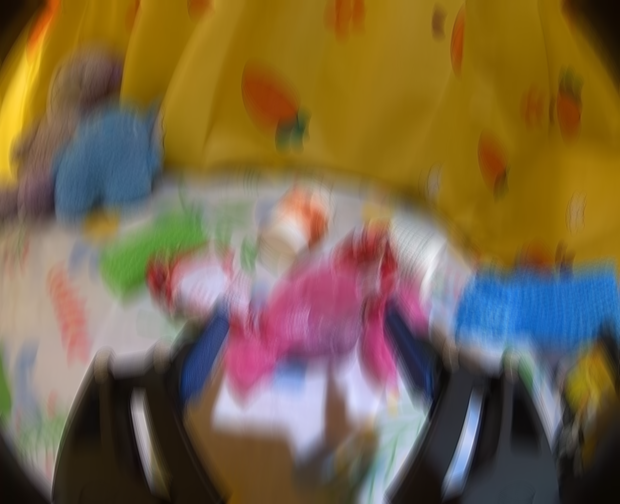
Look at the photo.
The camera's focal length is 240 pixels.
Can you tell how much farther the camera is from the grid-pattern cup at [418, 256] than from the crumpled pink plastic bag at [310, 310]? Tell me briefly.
Estimated 10.5 centimetres.
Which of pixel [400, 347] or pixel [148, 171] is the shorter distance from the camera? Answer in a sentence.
I'd say pixel [400, 347].
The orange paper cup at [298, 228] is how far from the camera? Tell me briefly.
Close to 24.3 centimetres.
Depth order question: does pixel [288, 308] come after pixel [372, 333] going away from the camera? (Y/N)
N.
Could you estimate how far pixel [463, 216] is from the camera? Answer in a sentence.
It's roughly 53.6 centimetres from the lens.
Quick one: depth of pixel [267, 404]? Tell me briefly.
14.0 centimetres or so.
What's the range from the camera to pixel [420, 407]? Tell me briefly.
Close to 15.2 centimetres.
